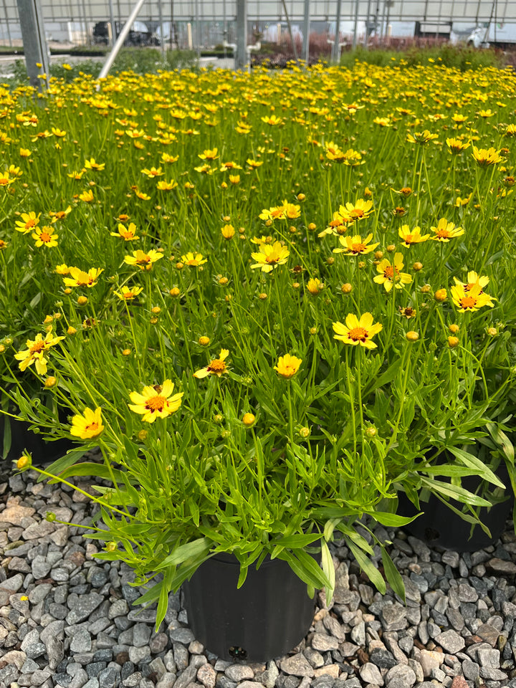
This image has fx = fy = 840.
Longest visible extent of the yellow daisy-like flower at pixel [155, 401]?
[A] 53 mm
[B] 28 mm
A

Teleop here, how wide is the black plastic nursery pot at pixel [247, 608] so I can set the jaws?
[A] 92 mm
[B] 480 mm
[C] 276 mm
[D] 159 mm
D

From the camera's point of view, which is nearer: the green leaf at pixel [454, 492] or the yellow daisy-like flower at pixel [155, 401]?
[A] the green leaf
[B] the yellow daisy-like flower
B

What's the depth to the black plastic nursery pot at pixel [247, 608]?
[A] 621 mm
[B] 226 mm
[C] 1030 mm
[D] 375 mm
C

